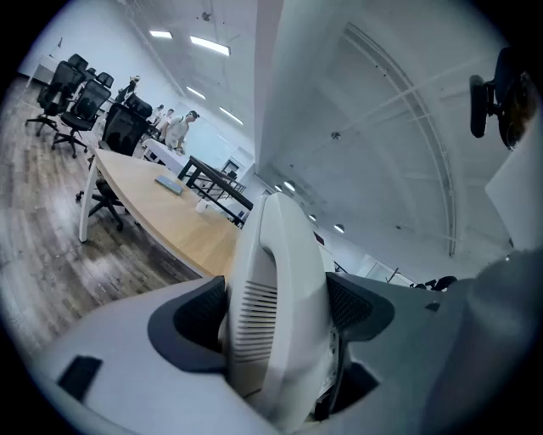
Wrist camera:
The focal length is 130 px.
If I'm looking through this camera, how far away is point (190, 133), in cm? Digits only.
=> 400.3
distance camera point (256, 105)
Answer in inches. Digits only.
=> 62.6
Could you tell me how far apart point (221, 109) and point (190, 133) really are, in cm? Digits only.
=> 158.8
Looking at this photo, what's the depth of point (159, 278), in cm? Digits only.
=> 87.1
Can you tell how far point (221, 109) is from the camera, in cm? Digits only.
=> 410.9
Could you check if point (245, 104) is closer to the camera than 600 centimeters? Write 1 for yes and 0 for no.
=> 1
